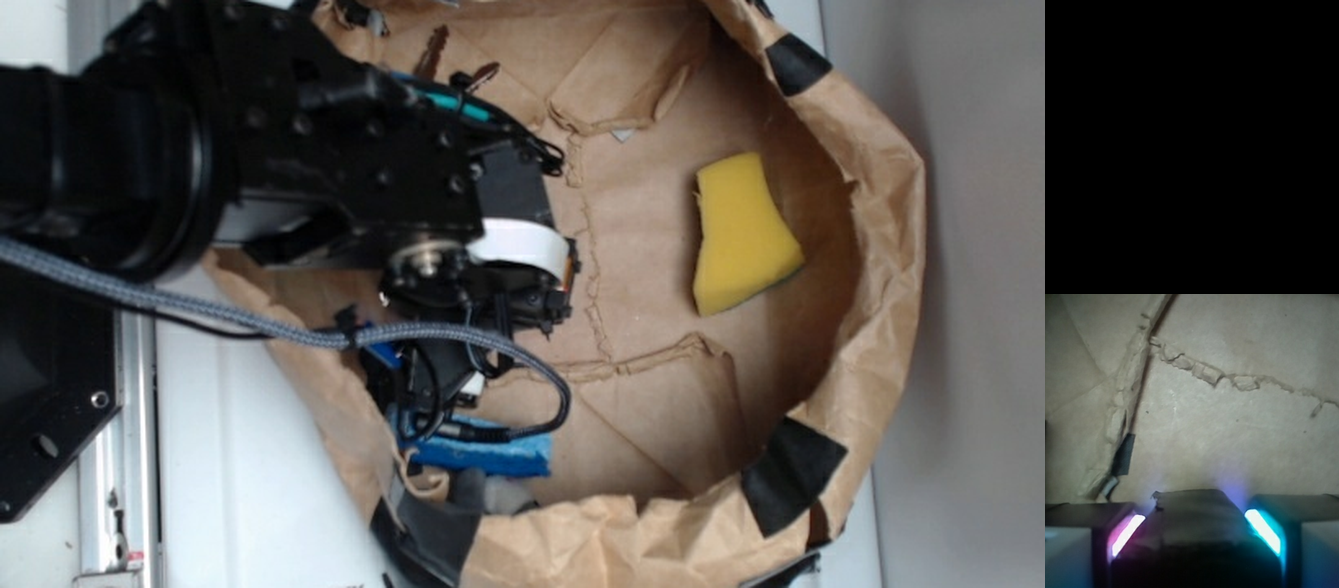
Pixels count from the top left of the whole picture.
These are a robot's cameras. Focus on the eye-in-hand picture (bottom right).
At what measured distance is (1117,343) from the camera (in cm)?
7.0

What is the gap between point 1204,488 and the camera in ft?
0.21

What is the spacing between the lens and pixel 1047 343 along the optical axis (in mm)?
72

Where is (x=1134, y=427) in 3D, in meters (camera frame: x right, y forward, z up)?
(-0.019, 0.068, 0.005)

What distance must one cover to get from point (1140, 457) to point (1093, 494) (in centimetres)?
2.0

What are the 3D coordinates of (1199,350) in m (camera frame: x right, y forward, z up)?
(0.003, 0.070, 0.031)

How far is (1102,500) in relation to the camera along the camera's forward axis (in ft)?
0.22

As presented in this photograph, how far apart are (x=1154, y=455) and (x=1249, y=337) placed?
52mm

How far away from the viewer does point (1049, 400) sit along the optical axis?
70 mm

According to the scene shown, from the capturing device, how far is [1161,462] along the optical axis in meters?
0.07

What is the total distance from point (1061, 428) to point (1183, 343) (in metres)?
0.05

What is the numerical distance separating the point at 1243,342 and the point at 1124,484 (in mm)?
63

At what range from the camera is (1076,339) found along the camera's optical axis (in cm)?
7.1

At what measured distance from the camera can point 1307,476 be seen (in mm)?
64

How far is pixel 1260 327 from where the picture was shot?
69 millimetres

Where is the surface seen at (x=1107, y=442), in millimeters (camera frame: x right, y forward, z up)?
(-28, 66, 0)
